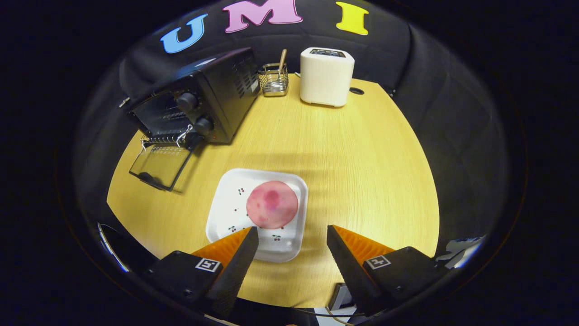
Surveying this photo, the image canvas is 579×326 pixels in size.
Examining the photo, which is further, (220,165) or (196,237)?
(220,165)

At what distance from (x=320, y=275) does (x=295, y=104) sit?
449mm

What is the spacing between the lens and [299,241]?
0.198 metres

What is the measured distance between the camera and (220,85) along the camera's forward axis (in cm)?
20.2

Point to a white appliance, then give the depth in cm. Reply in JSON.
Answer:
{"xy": [327, 76], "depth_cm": 27.7}

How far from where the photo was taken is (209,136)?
0.910ft

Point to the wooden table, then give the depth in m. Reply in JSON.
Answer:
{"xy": [362, 172], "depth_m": 0.257}

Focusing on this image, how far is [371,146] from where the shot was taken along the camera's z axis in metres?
0.289

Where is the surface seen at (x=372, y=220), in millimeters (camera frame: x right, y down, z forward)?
(133, 99, 210)

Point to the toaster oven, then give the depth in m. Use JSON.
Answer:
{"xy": [198, 102], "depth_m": 0.183}

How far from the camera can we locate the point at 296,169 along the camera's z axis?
0.884ft

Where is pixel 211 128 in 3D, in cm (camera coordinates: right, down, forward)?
(-15.6, -8.9, 24.3)

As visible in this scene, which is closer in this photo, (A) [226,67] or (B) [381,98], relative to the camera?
(A) [226,67]

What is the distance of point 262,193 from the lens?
0.811 ft

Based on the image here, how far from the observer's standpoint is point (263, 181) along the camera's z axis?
0.260 meters

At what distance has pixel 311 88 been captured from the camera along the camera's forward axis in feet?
1.055

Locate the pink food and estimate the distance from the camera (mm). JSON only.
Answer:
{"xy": [271, 204], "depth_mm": 236}

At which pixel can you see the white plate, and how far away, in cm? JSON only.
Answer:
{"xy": [225, 217], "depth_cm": 22.8}

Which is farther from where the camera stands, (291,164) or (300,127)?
(300,127)

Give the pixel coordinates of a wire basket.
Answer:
(273, 81)

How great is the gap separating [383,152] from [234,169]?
1.011ft

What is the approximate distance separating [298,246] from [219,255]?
14.2 centimetres

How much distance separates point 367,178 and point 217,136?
12.40 inches
